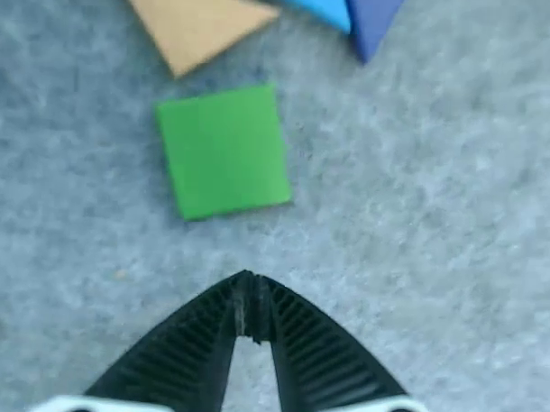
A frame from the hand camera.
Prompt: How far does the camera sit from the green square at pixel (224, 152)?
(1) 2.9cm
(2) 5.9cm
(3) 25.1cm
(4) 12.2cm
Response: 4

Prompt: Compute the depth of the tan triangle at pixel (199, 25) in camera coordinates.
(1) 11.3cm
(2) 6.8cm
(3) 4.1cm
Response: 1

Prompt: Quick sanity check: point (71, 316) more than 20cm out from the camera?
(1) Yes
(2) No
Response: 2

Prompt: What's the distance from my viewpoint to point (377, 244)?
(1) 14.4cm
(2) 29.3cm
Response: 1

